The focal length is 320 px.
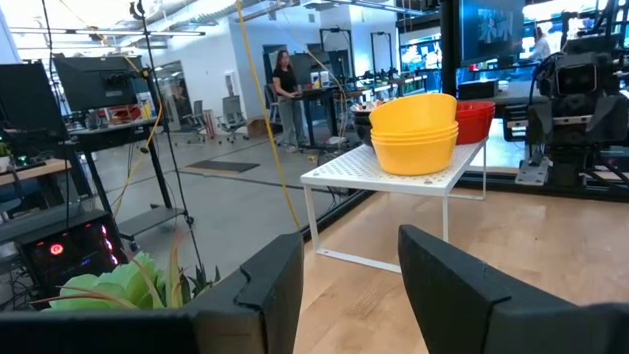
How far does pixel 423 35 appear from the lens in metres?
4.365

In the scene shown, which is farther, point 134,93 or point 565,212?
point 134,93

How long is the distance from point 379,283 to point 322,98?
4037 mm

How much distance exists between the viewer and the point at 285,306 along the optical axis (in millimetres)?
77

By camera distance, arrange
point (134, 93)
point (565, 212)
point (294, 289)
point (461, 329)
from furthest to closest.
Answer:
point (134, 93) > point (565, 212) > point (294, 289) > point (461, 329)

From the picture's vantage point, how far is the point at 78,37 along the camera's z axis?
14.663 feet

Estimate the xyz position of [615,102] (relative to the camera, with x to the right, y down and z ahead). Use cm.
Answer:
(38.6, -9.5, 40.9)

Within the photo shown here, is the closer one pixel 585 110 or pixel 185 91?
pixel 585 110

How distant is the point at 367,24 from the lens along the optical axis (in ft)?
15.216

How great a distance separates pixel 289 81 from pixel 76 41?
9.884 feet

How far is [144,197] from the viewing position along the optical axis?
345.4 centimetres

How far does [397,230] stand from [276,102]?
4.211m

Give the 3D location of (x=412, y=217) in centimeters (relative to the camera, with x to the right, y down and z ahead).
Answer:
(19.1, 7.9, 62.8)

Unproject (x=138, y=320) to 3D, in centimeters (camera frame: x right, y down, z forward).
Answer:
(-1.9, 1.6, 3.5)

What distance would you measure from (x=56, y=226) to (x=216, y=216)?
125.1 cm

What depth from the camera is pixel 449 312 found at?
0.235ft

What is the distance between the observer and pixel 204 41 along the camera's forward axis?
16.640 feet

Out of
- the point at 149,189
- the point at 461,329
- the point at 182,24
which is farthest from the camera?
the point at 182,24

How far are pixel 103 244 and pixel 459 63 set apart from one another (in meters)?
2.245

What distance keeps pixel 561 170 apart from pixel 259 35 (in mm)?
5040

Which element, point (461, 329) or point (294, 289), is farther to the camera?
point (294, 289)

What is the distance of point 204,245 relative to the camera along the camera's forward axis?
2.484m

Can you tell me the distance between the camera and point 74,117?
2.411 m
